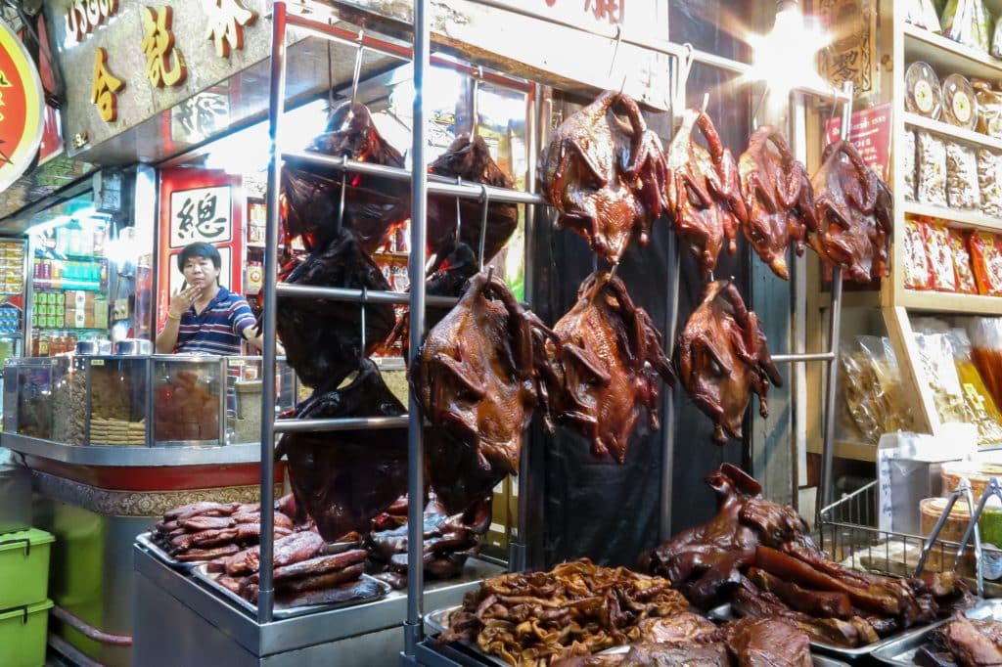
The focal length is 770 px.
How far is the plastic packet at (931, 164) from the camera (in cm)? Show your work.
Edge pixels: (930, 134), (931, 205)
Real size: about 31.4 cm
Size in pixels = sqrt((931 - 930)^2 + (205 - 134)^2) = 71 px
Depth = focal length * real size / size in pixels = 770 * 31.4 / 71 = 340.5 cm
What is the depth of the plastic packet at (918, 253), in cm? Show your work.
Edge pixels: (915, 218), (917, 290)
Real size: about 31.5 cm
Size in pixels = sqrt((917 - 915)^2 + (290 - 218)^2) = 72 px
Depth = focal length * real size / size in pixels = 770 * 31.5 / 72 = 336.9 cm
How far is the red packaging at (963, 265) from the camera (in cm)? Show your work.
Edge pixels: (958, 229), (967, 293)
Real size: about 30.7 cm
Size in pixels = sqrt((967 - 958)^2 + (293 - 229)^2) = 65 px
Depth = focal length * real size / size in pixels = 770 * 30.7 / 65 = 363.7 cm
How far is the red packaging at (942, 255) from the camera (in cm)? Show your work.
Edge pixels: (934, 220), (944, 291)
Real size: about 32.6 cm
Size in pixels = sqrt((944 - 934)^2 + (291 - 220)^2) = 72 px
Depth = focal length * real size / size in pixels = 770 * 32.6 / 72 = 348.6 cm
